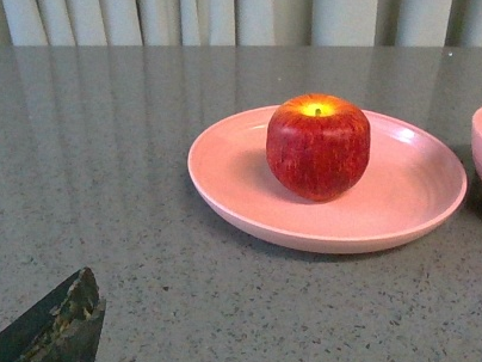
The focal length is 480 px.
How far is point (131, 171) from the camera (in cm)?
38.2
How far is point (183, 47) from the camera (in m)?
0.701
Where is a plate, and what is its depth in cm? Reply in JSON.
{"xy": [412, 185], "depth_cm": 35.1}
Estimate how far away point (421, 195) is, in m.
0.339
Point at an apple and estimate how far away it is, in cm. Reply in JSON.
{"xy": [316, 140], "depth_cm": 29.8}
